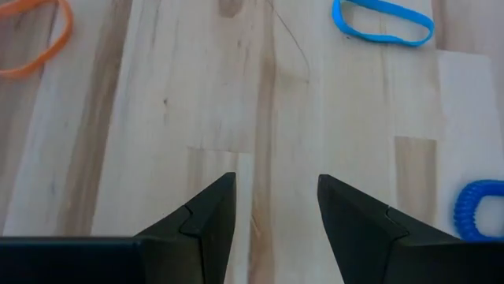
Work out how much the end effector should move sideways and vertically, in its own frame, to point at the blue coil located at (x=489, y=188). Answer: 14.1 cm right, 2.7 cm down
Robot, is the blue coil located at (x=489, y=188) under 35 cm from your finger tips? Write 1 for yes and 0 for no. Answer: 1
